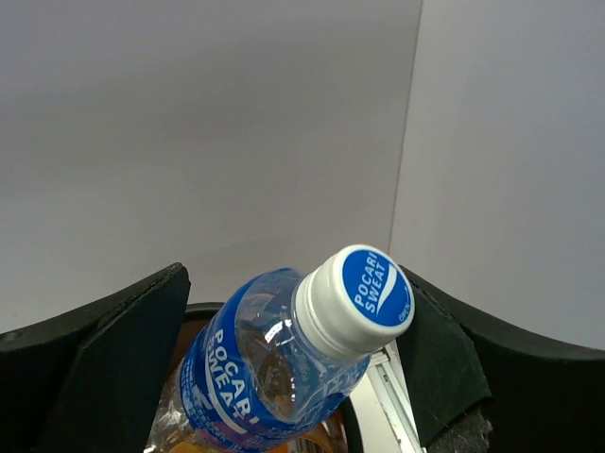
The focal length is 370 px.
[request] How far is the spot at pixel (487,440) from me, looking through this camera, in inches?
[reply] 2.9
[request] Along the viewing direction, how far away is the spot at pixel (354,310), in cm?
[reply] 9.0
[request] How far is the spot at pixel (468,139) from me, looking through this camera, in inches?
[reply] 10.0
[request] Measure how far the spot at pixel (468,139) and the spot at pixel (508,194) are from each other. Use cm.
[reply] 4.9
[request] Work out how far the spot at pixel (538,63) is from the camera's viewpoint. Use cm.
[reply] 18.7
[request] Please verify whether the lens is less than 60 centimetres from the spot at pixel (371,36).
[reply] Yes.
